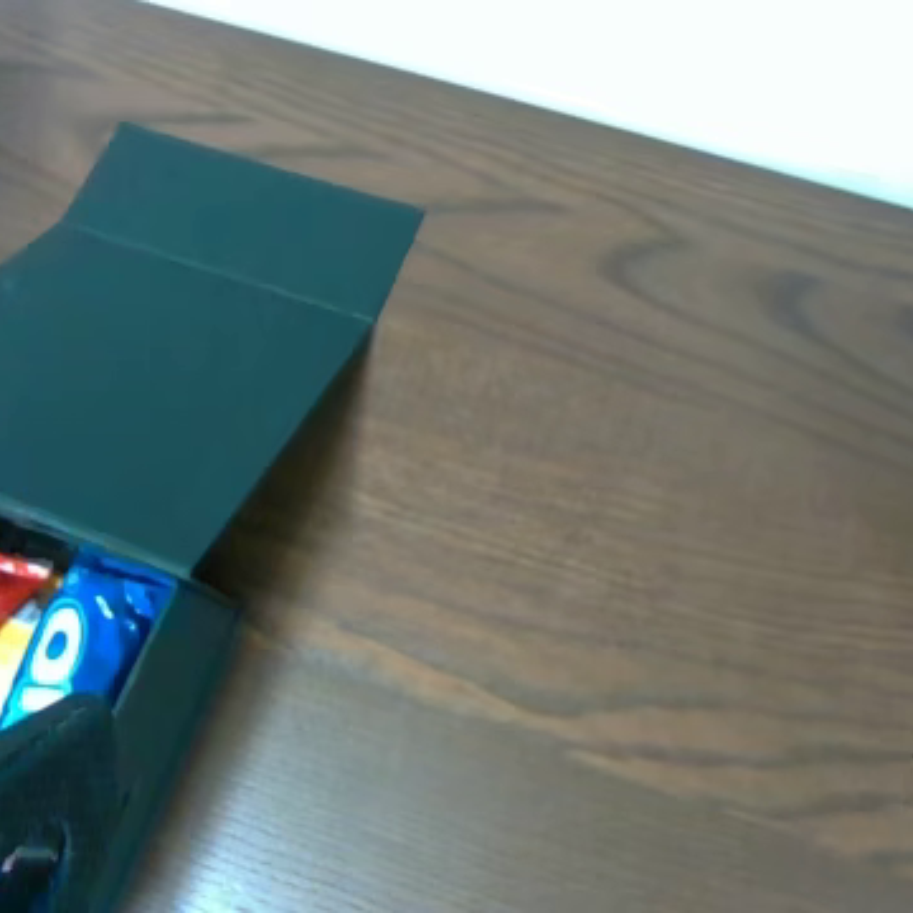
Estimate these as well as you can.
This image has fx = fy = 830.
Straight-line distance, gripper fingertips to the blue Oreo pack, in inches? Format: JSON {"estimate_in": 11.4}
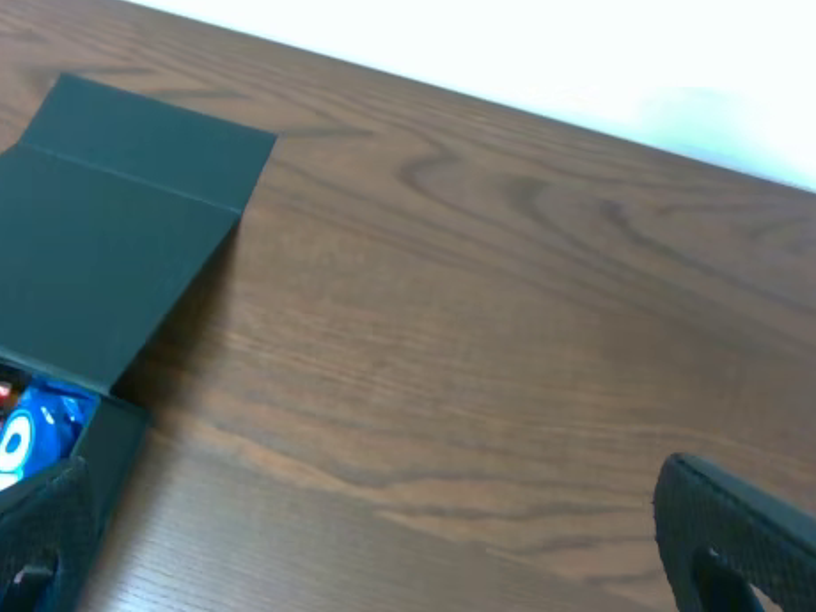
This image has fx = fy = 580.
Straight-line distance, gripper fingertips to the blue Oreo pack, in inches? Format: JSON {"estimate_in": 11.7}
